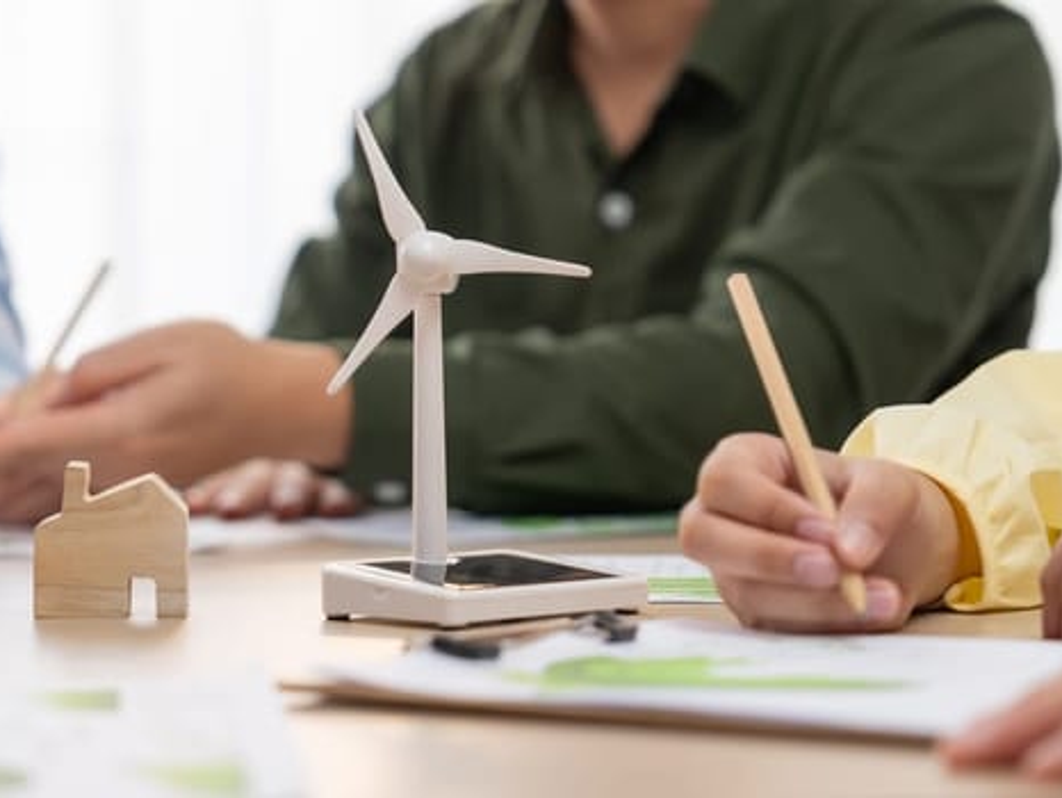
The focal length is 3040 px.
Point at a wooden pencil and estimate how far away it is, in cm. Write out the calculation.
Position in the image: (789, 418)
Endpoints: (737, 274), (862, 612)
Size in pixels = sqrt((862 - 737)**2 + (612 - 274)**2) = 360 px
Physical size ~ 11.7 cm
Depth = focal length * physical size / size in pixels = 3040 * 11.7 / 360 = 98.8 cm
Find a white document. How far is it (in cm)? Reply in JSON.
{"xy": [750, 682], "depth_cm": 89.1}
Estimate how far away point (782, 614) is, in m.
1.002
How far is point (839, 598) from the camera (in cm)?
99.3
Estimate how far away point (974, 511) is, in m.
1.111
